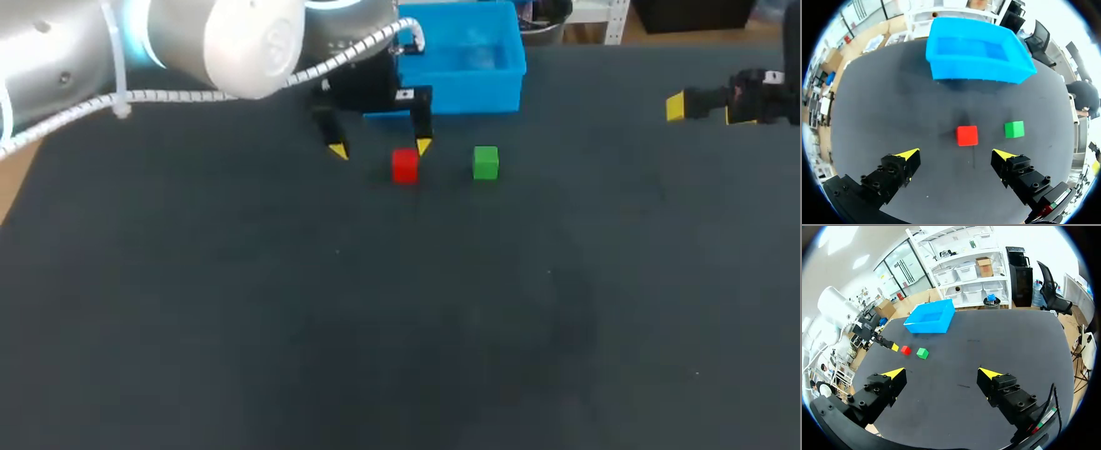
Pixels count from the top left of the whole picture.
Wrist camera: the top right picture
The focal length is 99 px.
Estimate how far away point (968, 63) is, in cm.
14.7
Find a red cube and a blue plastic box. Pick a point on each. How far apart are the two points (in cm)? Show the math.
Red cube: pixel (967, 134), depth: about 14.6 cm
Blue plastic box: pixel (977, 53), depth: about 21.9 cm
Difference across the image: about 19.7 cm
Depth difference = 21.9 - 14.6 = 7.3 cm
Total distance = sqrt(difference across the image^2 + depth difference^2) = sqrt(19.7^2 + 7.3^2) = 21.0 cm
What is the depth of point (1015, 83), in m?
0.214
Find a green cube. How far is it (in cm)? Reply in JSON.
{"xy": [1014, 129], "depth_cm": 15.8}
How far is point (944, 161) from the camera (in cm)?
16.1
